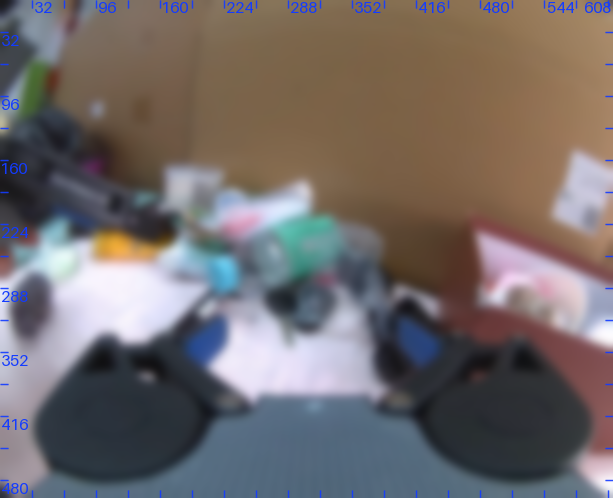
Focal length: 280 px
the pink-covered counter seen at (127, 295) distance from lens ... 24 cm
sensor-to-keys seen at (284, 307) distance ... 26 cm
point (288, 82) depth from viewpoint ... 33 cm
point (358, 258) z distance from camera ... 23 cm
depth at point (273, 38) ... 31 cm
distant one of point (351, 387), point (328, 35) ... point (328, 35)
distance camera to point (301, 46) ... 31 cm
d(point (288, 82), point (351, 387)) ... 36 cm
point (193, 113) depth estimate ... 42 cm
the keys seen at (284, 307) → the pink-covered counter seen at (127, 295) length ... 16 cm
